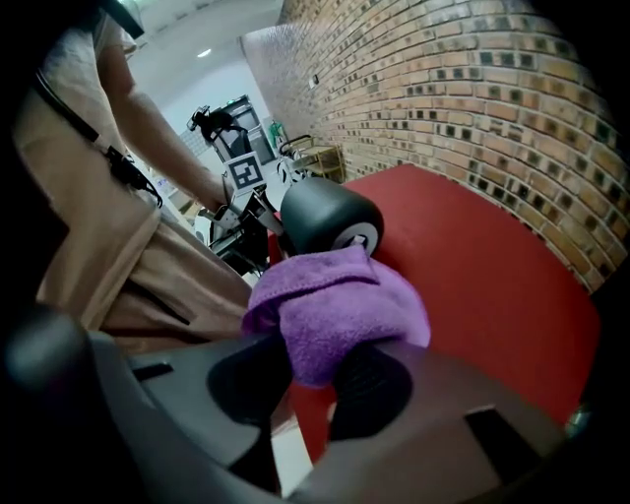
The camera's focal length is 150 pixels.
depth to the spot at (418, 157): 63.6cm
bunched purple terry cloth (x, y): (339, 305)
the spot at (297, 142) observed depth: 199.2cm
